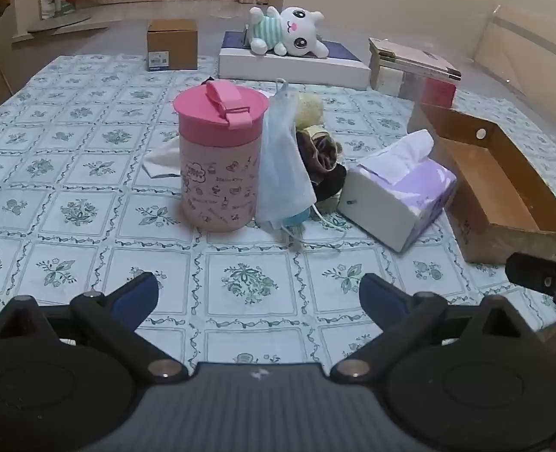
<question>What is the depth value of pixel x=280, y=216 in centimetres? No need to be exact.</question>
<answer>33 centimeters.</answer>
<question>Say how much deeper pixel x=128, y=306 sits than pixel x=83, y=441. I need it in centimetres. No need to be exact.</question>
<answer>7 centimeters.</answer>
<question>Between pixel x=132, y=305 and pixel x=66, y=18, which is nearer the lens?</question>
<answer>Pixel x=132, y=305.</answer>
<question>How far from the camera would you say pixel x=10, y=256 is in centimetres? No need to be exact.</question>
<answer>26 centimeters.</answer>
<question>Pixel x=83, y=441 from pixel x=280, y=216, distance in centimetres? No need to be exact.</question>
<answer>30 centimeters.</answer>
